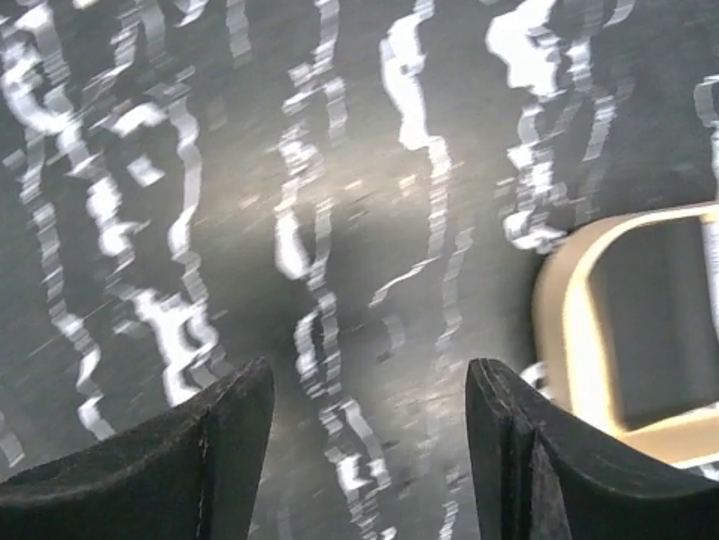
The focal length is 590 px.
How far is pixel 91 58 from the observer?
23.5cm

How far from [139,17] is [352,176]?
101mm

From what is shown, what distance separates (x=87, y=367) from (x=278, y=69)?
142 millimetres

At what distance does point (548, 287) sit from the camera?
0.238 metres

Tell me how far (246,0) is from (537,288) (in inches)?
6.54

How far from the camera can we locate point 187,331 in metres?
0.244

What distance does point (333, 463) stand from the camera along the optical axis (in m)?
0.252

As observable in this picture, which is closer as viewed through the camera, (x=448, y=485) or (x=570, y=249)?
(x=570, y=249)

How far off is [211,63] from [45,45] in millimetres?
61

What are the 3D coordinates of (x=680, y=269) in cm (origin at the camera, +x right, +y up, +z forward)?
(14.1, 0.1, 24.8)

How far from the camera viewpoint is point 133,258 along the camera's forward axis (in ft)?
0.789

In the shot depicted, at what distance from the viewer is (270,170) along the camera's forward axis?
0.242m

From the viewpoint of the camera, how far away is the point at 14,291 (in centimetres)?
23.8

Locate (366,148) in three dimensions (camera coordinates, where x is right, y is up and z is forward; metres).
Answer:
(0.003, 0.050, 0.245)

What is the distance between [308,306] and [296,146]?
6.5cm

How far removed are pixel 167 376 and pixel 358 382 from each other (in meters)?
0.079

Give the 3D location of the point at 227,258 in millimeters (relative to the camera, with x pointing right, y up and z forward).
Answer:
(-53, 4, 243)

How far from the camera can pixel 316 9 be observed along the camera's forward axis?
24.0cm

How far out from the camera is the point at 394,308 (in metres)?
0.250
